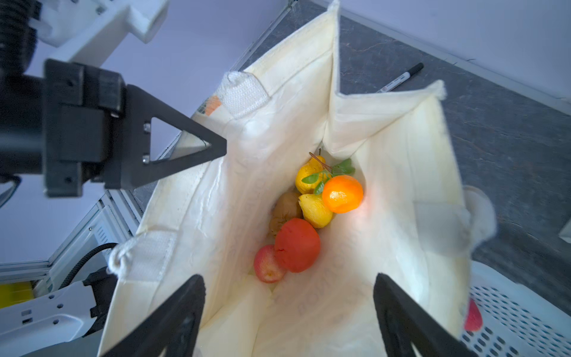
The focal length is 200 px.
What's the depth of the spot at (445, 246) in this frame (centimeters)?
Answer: 15
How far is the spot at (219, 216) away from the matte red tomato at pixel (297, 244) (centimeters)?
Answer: 14
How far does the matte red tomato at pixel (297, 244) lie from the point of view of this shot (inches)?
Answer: 12
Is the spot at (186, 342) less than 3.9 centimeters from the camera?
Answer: nope
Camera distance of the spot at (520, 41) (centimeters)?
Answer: 34
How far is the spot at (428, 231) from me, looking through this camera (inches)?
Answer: 6
